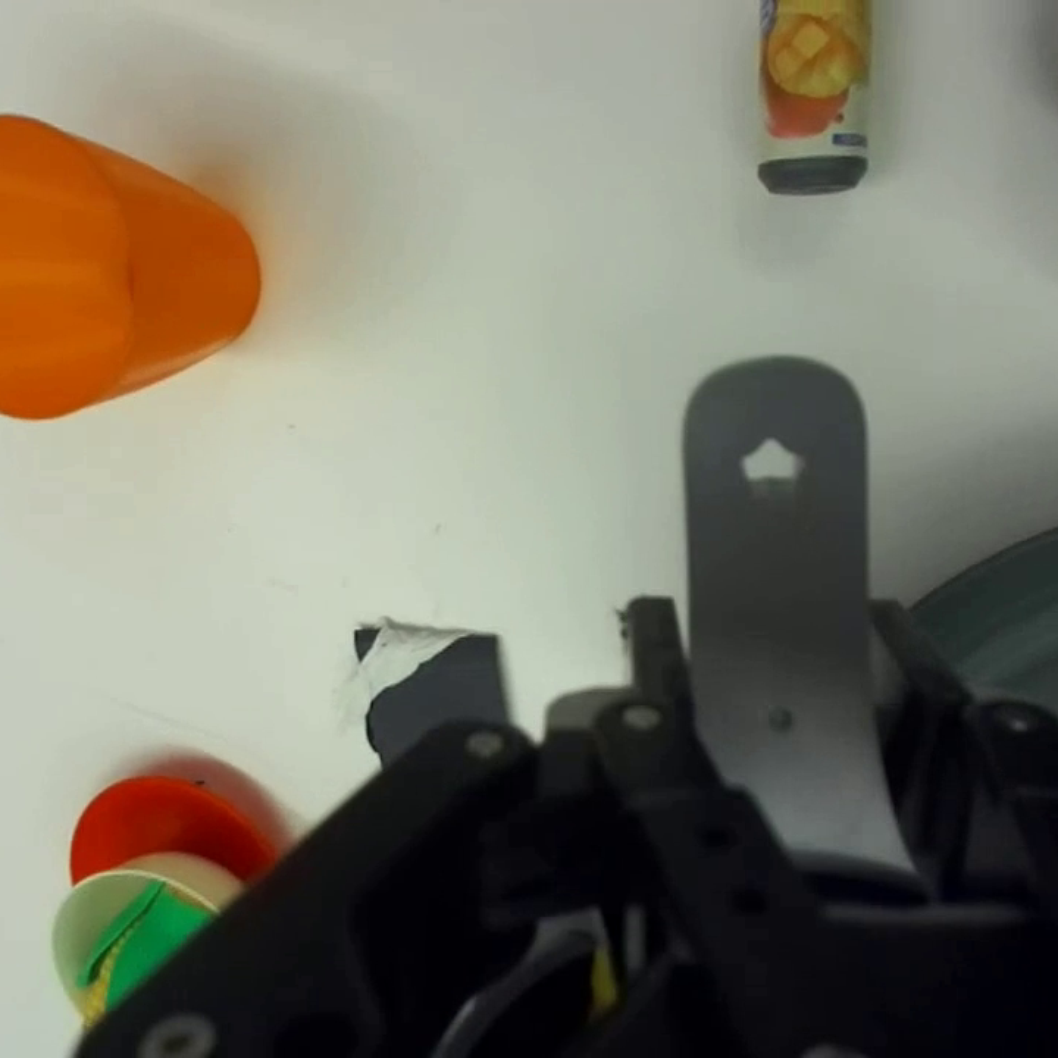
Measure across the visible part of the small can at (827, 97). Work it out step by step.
Actual span ≈ 2.6 cm
Edge pixels: (759, 97), (867, 98)
Apparent span = √((867 − 759)² + (98 − 97)²) = 108 px
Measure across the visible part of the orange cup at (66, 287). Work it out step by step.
Actual span ≈ 7.8 cm
Edge pixels: (14, 418), (120, 153)
Apparent span = √((120 − 14)² + (418 − 153)²) = 285 px
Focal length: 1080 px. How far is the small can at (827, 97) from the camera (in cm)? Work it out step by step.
Distance from the camera = focal length × actual span / apparent span = 1080 × 2.6 / 108 = 26.0 cm
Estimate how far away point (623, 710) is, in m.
0.129
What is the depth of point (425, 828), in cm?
10.6
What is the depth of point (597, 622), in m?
0.341
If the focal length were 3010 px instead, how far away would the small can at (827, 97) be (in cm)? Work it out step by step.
Distance from the camera = focal length × actual span / apparent span = 3010 × 2.6 / 108 = 72.5 cm
